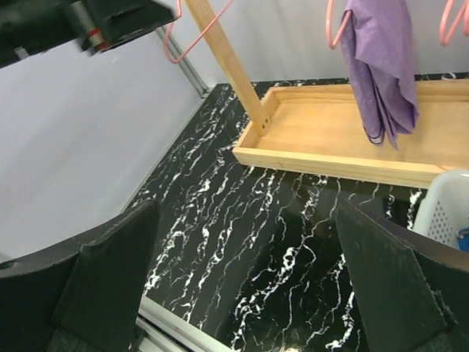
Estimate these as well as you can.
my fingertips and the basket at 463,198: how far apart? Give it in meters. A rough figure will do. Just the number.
0.43
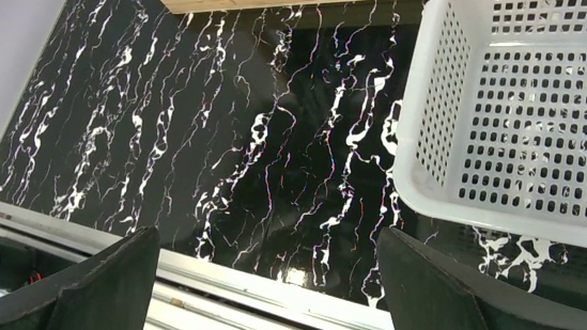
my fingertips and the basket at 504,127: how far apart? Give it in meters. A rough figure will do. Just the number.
0.37
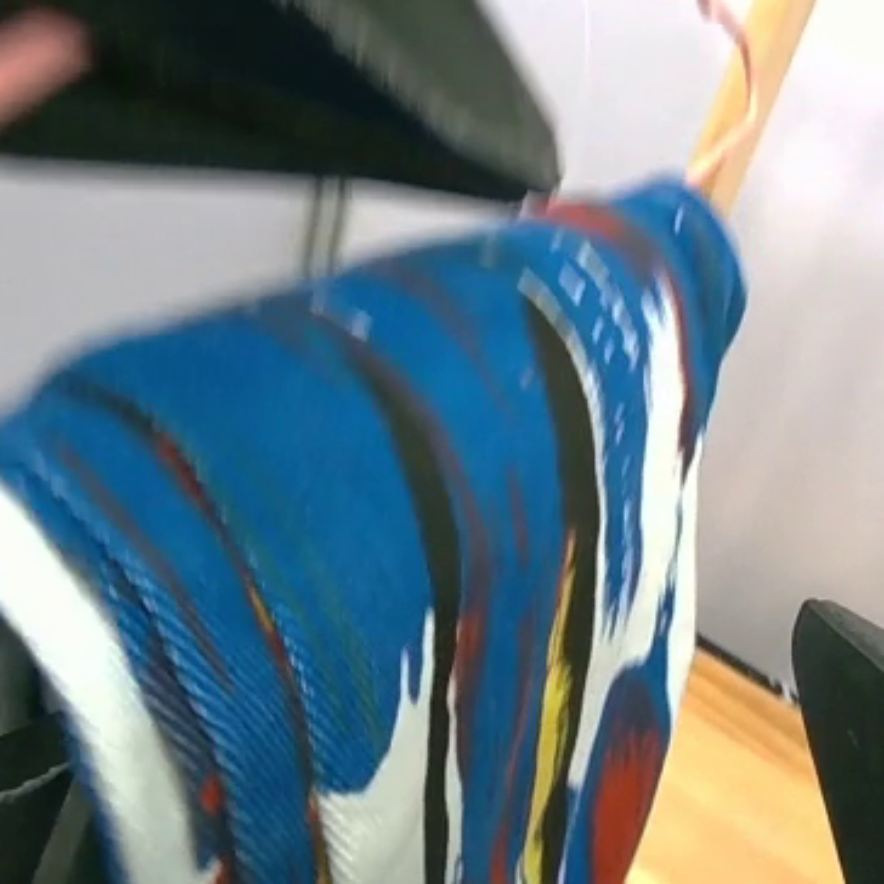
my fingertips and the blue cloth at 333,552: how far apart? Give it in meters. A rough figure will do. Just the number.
0.06
